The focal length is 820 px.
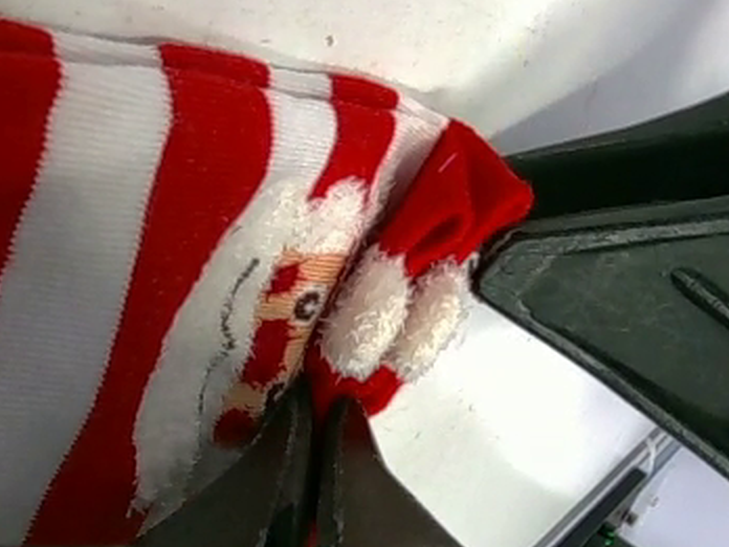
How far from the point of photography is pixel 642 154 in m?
0.165

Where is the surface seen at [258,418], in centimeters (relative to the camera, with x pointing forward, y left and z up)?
(13.5, 1.7, -2.4)

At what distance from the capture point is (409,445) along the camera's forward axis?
218 mm

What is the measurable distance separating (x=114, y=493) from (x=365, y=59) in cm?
7.5

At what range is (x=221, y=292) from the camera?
0.375 feet

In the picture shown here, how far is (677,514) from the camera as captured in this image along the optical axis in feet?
2.588

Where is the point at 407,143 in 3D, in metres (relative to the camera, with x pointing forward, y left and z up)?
(0.129, -0.007, 0.020)

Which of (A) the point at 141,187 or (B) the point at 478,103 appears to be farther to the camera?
(B) the point at 478,103

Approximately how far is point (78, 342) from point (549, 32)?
11.7cm

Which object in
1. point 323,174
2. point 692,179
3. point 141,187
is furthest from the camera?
point 692,179

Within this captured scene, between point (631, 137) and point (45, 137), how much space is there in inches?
4.70

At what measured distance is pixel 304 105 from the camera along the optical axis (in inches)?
4.27

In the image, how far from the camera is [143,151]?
9.2 cm

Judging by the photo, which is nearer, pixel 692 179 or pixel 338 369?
pixel 338 369

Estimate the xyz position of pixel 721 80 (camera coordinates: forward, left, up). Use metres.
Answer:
(0.291, -0.125, 0.067)

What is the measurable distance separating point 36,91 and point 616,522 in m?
0.567

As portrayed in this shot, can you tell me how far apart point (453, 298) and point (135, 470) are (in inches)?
2.25

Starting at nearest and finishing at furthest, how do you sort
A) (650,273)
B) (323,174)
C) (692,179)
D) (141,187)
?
(141,187) → (323,174) → (650,273) → (692,179)

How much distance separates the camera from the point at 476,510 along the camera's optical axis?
12.07 inches

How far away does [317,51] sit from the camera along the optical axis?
0.117 metres

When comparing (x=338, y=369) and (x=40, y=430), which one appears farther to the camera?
(x=338, y=369)

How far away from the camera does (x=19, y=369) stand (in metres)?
0.094

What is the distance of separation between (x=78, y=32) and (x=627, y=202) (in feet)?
0.387
